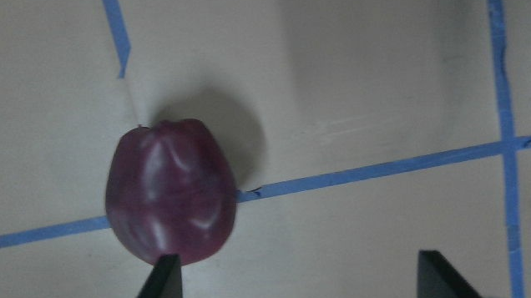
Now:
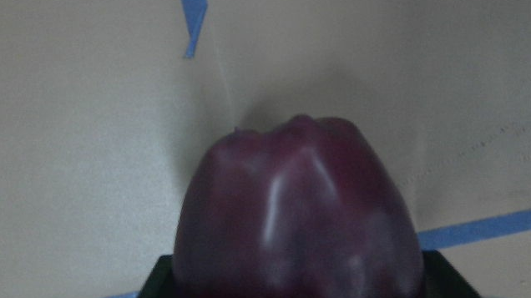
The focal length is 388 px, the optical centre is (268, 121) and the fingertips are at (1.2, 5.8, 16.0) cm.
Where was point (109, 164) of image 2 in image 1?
[77, 140]
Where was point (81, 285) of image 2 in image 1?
[63, 213]
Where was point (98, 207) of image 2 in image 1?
[71, 166]
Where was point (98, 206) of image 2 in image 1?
[71, 165]
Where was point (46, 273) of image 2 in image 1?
[41, 205]
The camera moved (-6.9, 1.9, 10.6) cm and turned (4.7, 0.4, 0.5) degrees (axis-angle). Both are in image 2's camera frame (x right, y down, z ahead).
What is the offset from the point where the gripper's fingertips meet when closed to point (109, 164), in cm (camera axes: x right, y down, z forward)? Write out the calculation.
Same point in image 1: (77, 140)
Lens distortion: small
Without the rotation = (77, 140) rotated by (-4.7, -0.4, -0.5) degrees = (72, 174)
Disparity in x = 72 − 109 = -37 px
Pixels from centre = 72 − 268 = -196 px
Depth = (focal length × move right − pixels from centre × move ahead) ÷ disparity = (388 × (-6.9) − (-196) × 10.6) ÷ (-37) = (-2677.2 − (-2077.6)) ÷ (-37) = -599.6 ÷ (-37) = 16.2 cm
Right of the camera = (x − centre x) × depth ÷ focal length = (109 − 268) × 16.2 ÷ 388 = -6.6 cm
Down from the camera = (y − centre y) × depth ÷ focal length = (164 − 121) × 16.2 ÷ 388 = 1.8 cm
Offset = (right, down, depth) − fingertips = (-6.6, 1.8, 16.2) − (1.2, 5.8, 16.0) = (-7.8, -4.0, 0.2) cm
Would closing now pinch that exact spot? no
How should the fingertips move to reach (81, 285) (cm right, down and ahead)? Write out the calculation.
Same point in image 1: (63, 213)
Lens distortion: small
Without the rotation = (63, 213) rotated by (-4.7, -0.4, -0.5) degrees = (56, 250)
Disparity in y = 250 − 285 = -35 px
Pixels from centre = 250 − 121 = 129 px
Depth = (focal length × move down − pixels from centre × move ahead) ÷ disparity = (388 × 1.9 − 129 × 10.6) ÷ (-35) = (737.2 − 1367.4) ÷ (-35) = -630.2 ÷ (-35) = 18.0 cm
Right of the camera = (x − centre x) × depth ÷ focal length = (81 − 268) × 18.0 ÷ 388 = -8.7 cm
Down from the camera = (y − centre y) × depth ÷ focal length = (285 − 121) × 18.0 ÷ 388 = 7.6 cm
Offset = (right, down, depth) − fingertips = (-8.7, 7.6, 18.0) − (1.2, 5.8, 16.0) = (-9.9, 1.8, 2.0) cm
Would closing now pinch that exact spot? no
